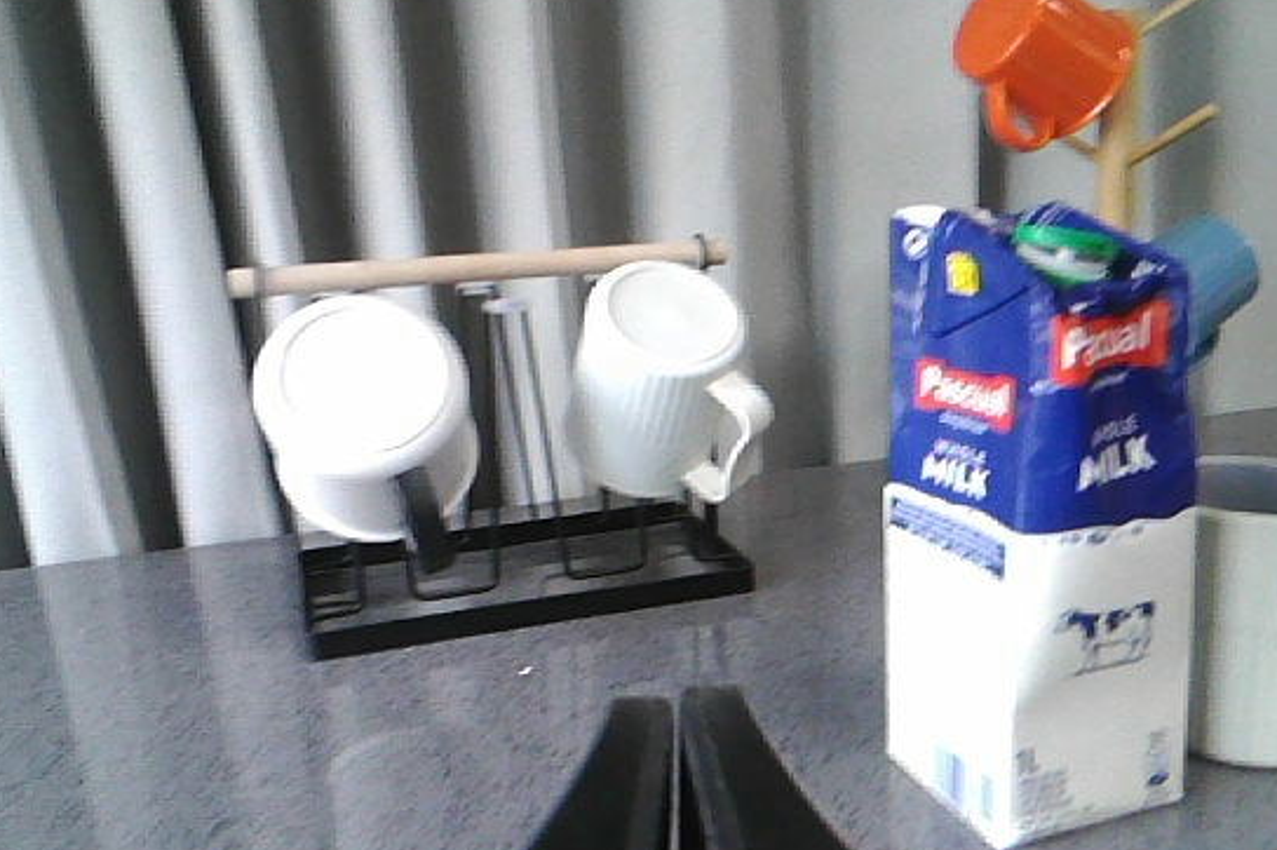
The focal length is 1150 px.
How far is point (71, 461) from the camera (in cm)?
68.1
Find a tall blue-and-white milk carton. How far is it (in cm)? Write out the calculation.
Location: (1041, 468)
Edge pixels: (1038, 210), (1038, 837)
Span in the image = 837 − 210 = 627 px
Actual span ≈ 19.3 cm
Depth = focal length × actual span / span in the image = 1150 × 19.3 / 627 = 35.4 cm
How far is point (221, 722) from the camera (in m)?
0.48
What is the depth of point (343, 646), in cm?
54.0
